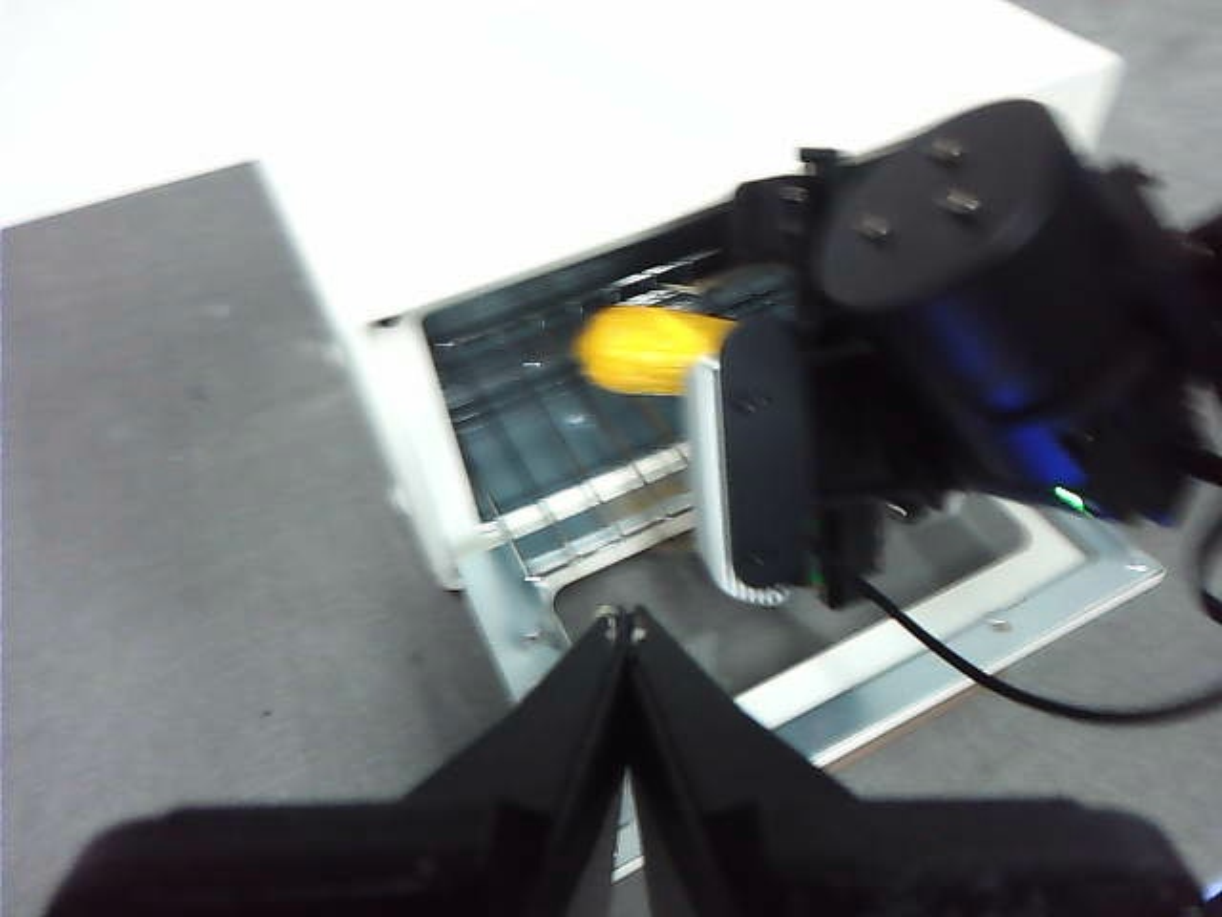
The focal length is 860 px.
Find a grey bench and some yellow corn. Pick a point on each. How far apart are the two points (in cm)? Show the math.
Grey bench: at (172, 438), depth ≈ 53.6 cm
Yellow corn: at (652, 350), depth ≈ 39.7 cm
Gap across the image ≈ 29.3 cm
Depth gap = 53.6 - 39.7 = 13.9 cm
Total distance = √(gap across the image² + depth gap²) = √(29.3² + 13.9²) = 32.4 cm
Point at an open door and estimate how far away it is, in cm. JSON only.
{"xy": [957, 640], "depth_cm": 38.2}
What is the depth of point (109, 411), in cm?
55.4
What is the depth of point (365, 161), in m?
0.351
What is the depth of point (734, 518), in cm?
24.0
